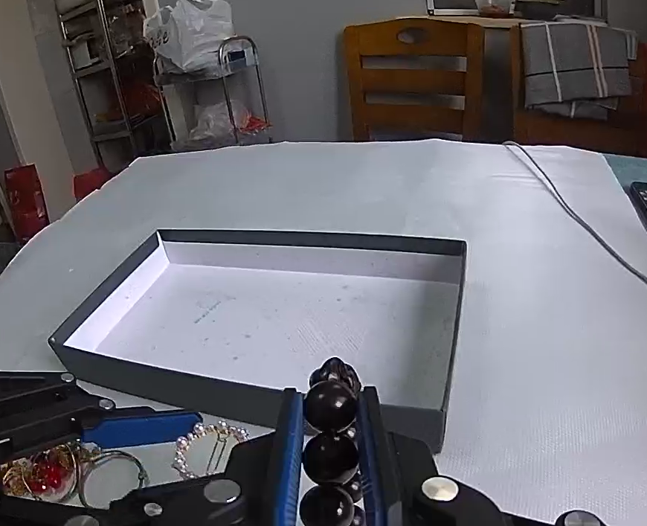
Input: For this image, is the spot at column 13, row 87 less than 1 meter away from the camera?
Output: No
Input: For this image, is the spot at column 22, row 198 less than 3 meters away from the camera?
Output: Yes
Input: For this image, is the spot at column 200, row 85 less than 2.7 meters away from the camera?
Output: Yes
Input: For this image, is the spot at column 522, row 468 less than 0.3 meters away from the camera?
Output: Yes
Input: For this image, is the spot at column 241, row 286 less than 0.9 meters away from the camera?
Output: Yes
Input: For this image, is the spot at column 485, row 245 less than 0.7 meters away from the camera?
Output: Yes
